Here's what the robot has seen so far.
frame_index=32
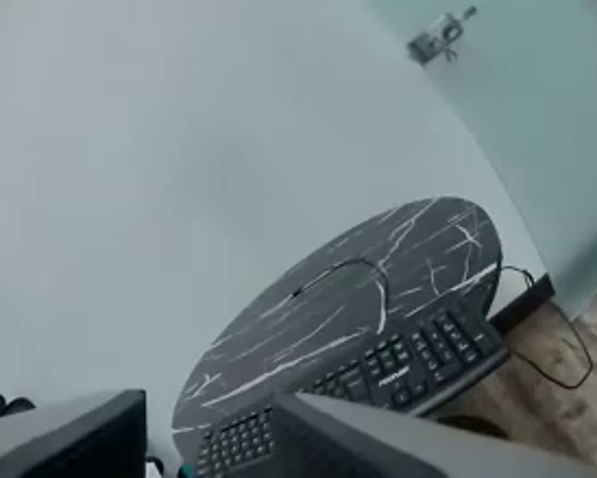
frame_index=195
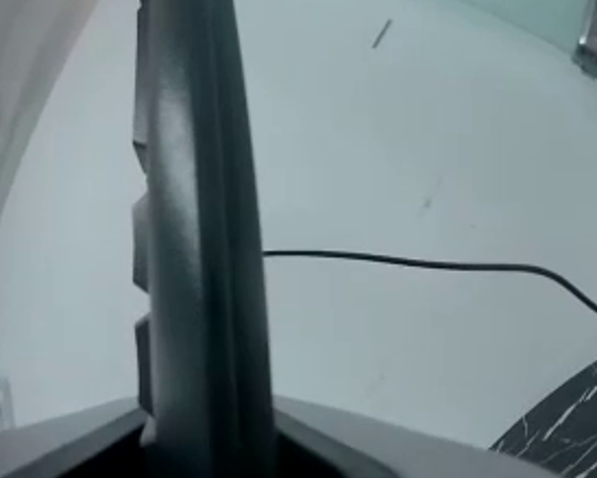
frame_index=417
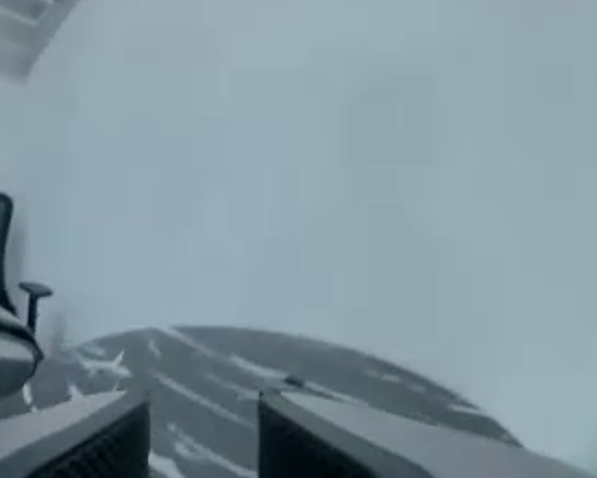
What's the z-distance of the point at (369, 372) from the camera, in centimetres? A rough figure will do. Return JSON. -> {"estimate_cm": 70}
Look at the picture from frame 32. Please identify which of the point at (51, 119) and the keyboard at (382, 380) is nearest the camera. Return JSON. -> {"estimate": "keyboard at (382, 380)"}
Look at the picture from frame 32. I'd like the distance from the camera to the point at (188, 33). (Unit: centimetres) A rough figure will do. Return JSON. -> {"estimate_cm": 95}
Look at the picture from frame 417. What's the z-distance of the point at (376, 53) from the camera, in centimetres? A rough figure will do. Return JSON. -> {"estimate_cm": 78}
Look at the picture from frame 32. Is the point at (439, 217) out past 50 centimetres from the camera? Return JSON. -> {"estimate": true}
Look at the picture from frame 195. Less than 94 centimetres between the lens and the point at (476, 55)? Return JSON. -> {"estimate": true}
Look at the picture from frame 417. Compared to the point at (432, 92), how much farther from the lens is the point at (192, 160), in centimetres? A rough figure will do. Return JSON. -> {"estimate_cm": 20}
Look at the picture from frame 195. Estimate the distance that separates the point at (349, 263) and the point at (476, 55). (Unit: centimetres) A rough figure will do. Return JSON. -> {"estimate_cm": 51}
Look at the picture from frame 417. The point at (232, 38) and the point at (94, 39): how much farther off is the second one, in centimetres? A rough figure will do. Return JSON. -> {"estimate_cm": 19}
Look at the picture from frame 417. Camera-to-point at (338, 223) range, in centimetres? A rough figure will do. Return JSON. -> {"estimate_cm": 83}
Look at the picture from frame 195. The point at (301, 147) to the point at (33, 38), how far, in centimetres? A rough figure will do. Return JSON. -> {"estimate_cm": 176}
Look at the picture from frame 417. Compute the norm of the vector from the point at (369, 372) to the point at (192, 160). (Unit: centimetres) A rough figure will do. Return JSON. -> {"estimate_cm": 75}
